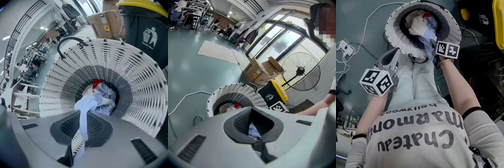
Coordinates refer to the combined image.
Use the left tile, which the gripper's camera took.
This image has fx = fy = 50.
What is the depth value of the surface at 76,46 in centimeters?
About 15.6 cm.
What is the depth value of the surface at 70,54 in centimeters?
About 19.5 cm.
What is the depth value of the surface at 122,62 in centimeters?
About 12.3 cm.
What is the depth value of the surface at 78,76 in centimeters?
About 35.1 cm.
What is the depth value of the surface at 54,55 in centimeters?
About 170.5 cm.
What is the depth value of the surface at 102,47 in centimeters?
About 12.2 cm.
